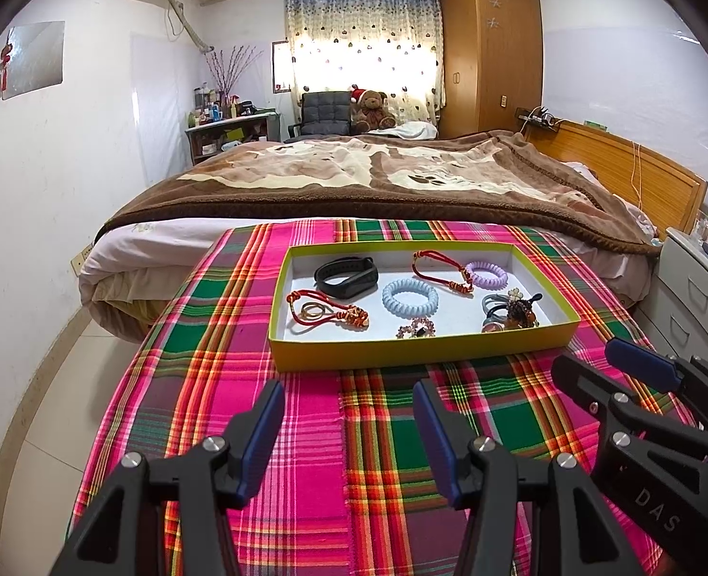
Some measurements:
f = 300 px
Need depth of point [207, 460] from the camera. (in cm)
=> Maybe 6.2 centimeters.
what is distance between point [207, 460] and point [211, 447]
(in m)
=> 0.006 meters or so.
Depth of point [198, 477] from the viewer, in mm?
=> That's 55 millimeters.
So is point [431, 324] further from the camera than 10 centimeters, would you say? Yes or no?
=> Yes
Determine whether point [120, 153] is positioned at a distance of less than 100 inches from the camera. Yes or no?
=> Yes
